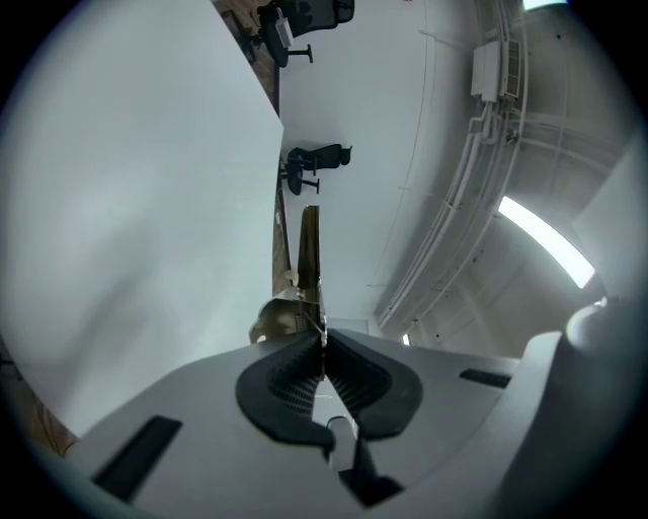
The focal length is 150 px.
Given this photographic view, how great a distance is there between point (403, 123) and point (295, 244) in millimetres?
2780

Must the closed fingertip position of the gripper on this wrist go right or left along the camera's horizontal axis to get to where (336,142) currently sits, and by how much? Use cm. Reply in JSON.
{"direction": "right", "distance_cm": 18.4}

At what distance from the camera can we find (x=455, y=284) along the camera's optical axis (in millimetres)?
2598

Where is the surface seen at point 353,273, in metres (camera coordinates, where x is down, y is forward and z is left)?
(0.371, 3.435, -0.703)

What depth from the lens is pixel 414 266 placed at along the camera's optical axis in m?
2.72

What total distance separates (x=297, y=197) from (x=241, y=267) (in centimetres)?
232.3

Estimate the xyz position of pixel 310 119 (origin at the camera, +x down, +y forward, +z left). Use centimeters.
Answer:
(-188.4, 166.7, 17.3)

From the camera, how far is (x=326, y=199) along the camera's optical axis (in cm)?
243.0

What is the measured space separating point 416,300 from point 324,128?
4191 millimetres

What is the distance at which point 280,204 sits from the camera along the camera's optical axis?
250.5 centimetres

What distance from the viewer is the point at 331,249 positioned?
308.1 cm

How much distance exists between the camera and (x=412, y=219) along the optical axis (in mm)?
2509

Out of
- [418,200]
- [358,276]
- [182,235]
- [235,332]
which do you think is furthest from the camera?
[358,276]

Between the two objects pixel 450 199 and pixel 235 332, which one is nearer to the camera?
pixel 235 332

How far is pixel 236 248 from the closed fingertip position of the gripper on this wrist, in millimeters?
332

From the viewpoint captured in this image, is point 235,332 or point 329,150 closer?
point 235,332

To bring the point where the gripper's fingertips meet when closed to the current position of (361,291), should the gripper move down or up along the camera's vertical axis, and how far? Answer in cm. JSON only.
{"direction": "down", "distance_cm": 83.4}

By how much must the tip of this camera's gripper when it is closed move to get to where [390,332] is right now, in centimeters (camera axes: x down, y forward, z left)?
(221.0, 395.0, -199.0)

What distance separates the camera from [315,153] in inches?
68.35

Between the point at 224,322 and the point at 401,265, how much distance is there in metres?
3.52

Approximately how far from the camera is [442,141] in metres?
1.60

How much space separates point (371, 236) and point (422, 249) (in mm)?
992

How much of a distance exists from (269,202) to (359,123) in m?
2.12

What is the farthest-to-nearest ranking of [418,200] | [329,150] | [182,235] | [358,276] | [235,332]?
1. [358,276]
2. [418,200]
3. [329,150]
4. [235,332]
5. [182,235]

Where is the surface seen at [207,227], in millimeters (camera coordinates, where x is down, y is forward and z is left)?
(-55, 243, 216)

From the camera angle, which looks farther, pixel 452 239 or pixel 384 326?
pixel 384 326

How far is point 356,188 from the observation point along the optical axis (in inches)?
89.17
